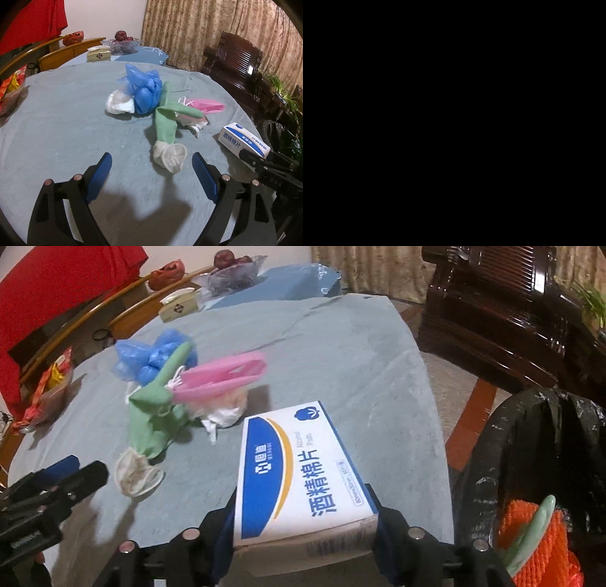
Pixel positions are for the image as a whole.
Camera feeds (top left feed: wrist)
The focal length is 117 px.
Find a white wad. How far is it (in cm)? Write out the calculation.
Pixel: (119, 102)
Endpoints: (119, 89), (120, 114)
Apparent size = sqrt((120 - 119)**2 + (114 - 89)**2) = 25 px
Real size ~ 4.5 cm
Depth = focal length * real size / apparent size = 117 * 4.5 / 25 = 21.1 cm
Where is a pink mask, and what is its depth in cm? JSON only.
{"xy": [206, 106], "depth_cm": 18.4}
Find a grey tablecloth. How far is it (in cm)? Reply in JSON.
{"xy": [57, 123], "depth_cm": 18.6}
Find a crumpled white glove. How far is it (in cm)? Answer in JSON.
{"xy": [171, 155], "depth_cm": 14.1}
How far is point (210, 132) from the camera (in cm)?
21.4
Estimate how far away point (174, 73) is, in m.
0.401
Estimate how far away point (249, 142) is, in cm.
14.4
